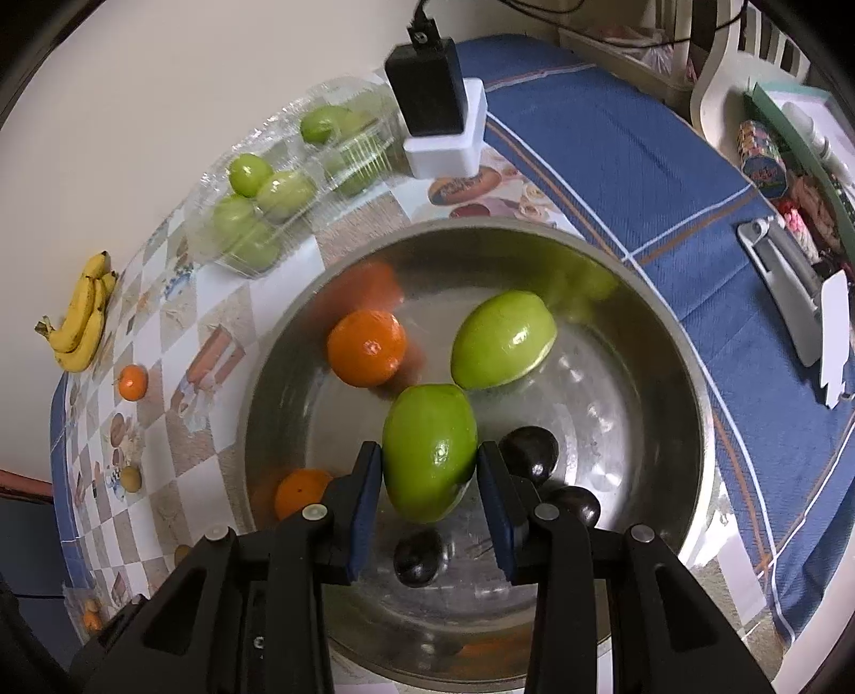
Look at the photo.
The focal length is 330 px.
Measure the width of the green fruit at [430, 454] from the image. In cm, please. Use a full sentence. To grasp the green fruit at [430, 454], the gripper must open about 3.3 centimetres.
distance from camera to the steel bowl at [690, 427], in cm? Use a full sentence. In camera coordinates, the steel bowl at [690, 427] has a depth of 10.6 centimetres.
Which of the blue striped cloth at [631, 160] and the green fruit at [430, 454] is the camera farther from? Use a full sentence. When the blue striped cloth at [631, 160] and the green fruit at [430, 454] are compared by camera distance, the farther is the blue striped cloth.
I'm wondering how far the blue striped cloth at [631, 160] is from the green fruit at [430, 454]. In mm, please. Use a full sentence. The direct distance between the green fruit at [430, 454] and the blue striped cloth at [631, 160] works out to 246 millimetres.
